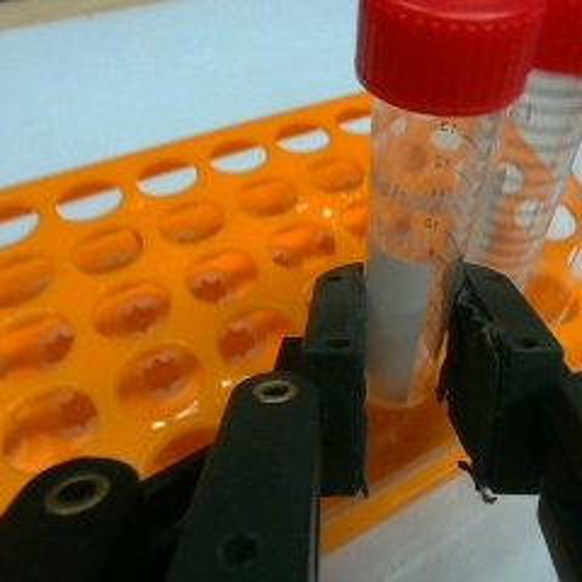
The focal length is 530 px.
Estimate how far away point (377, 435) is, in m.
0.093
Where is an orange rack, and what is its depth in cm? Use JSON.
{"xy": [71, 301], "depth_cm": 12.5}
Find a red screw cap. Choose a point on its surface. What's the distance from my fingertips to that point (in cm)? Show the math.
Where the fingertips would meet: pixel (403, 327), depth ≈ 11.4 cm
Red screw cap: pixel (447, 49), depth ≈ 4.7 cm
Forward = object depth - fingertip depth = 4.7 - 11.4 = -6.7 cm
Right of the fingertips ≈ -0.2 cm
Down from the fingertips ≈ -2.9 cm
Total distance = sqrt(forward^2 + right^2 + down^2) = sqrt((-6.7)^2 + (-0.2)^2 + (-2.9)^2) = 7.3 cm
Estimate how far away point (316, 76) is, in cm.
29.1
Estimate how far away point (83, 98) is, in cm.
26.7
